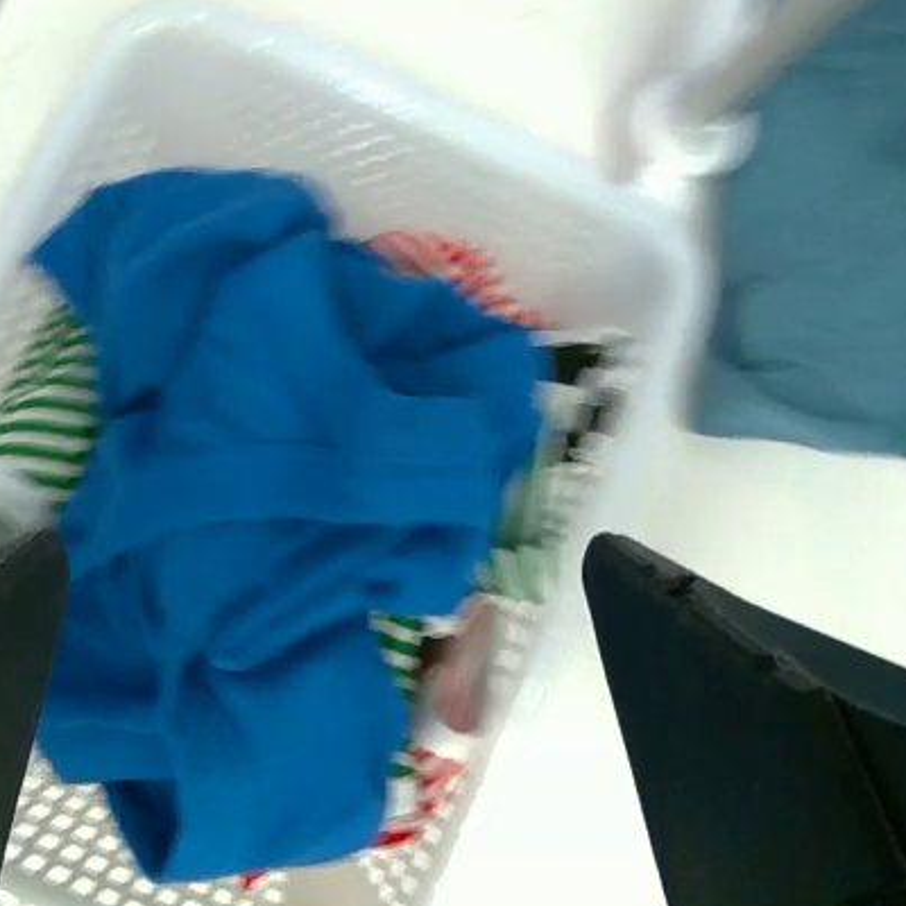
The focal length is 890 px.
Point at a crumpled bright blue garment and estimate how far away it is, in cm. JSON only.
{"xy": [277, 503], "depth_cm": 28.2}
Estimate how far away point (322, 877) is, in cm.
38.3
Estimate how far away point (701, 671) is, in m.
0.10
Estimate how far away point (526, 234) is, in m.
0.39
